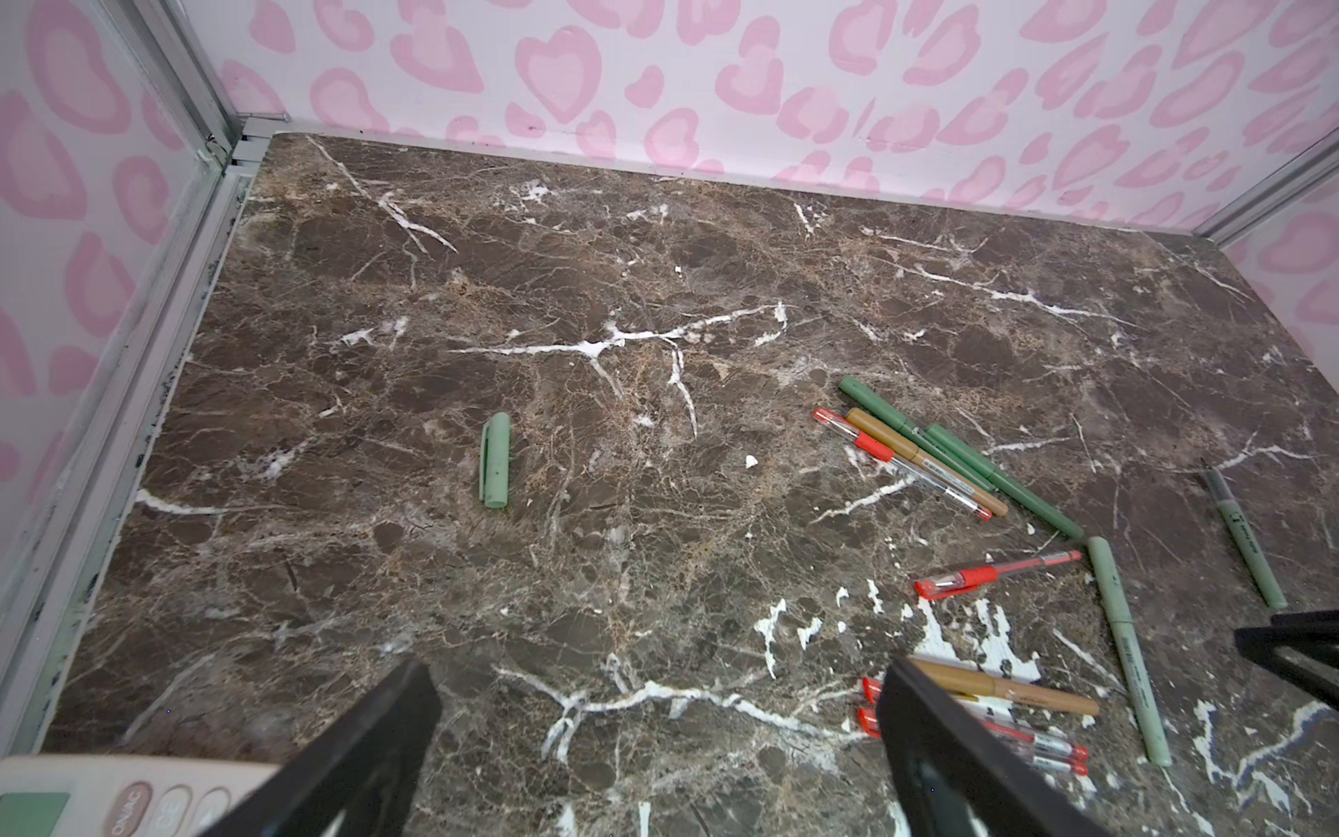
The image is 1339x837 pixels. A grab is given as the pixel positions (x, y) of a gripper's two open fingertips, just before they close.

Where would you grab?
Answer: [[1006, 663], [1017, 724]]

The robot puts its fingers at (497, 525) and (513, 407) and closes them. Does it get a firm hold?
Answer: Yes

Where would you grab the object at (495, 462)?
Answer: [[483, 407], [506, 528]]

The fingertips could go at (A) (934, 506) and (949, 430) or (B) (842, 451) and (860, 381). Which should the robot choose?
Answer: A

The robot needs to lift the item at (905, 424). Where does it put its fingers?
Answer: [[932, 515], [947, 421]]

